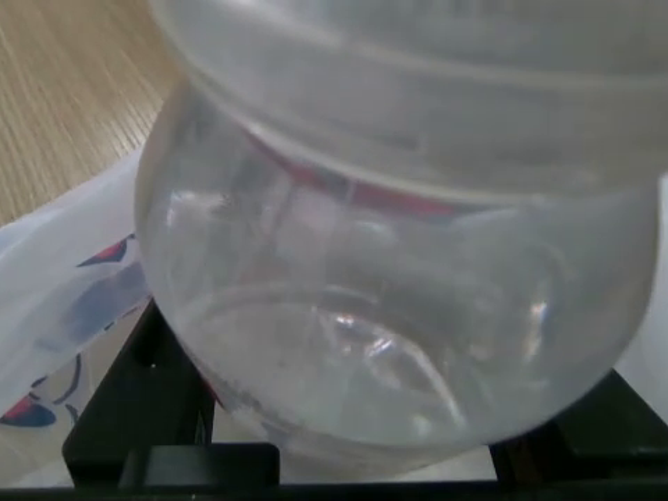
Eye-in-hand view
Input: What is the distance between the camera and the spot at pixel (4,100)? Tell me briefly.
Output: Roughly 10 in.
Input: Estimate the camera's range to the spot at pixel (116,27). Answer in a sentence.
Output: I'd say 12 in.
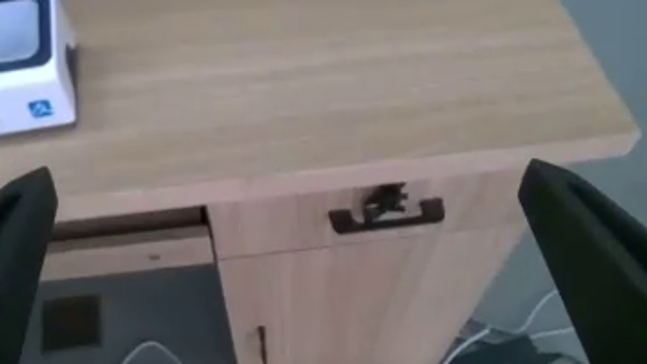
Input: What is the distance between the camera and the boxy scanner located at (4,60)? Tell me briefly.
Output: Roughly 17 in.
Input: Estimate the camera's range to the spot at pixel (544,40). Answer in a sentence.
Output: I'd say 23 in.
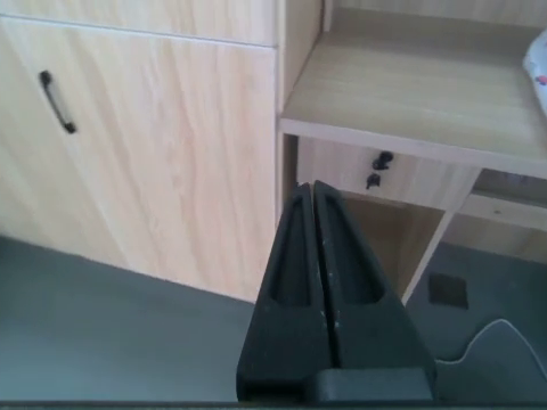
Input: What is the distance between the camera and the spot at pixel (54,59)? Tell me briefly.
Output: Roughly 25 in.
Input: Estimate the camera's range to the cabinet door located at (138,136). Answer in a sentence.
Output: I'd say 28 in.
